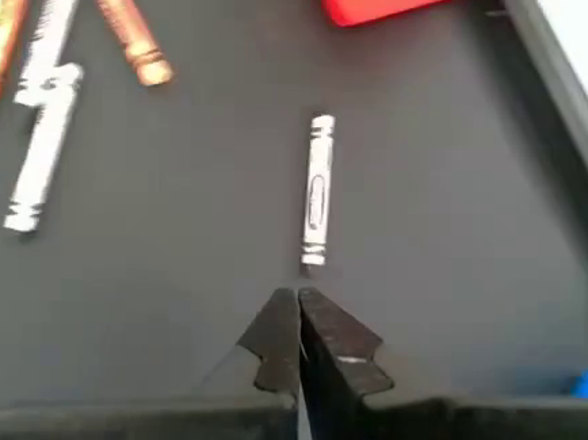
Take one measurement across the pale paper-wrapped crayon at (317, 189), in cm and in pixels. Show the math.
Actual span ~ 8.2 cm
Opposite edges: (312, 266), (323, 115)
Span in the image = sqrt((323 - 312)**2 + (266 - 115)**2) = 151 px
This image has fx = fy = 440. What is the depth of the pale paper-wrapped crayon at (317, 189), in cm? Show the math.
Depth = focal length * actual span / span in the image = 440 * 8.2 / 151 = 23.9 cm
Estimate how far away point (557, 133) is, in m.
0.272
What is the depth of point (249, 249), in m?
0.215
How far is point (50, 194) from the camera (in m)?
0.198
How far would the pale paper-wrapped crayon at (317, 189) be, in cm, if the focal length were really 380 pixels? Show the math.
Depth = focal length * actual span / span in the image = 380 * 8.2 / 151 = 20.6 cm
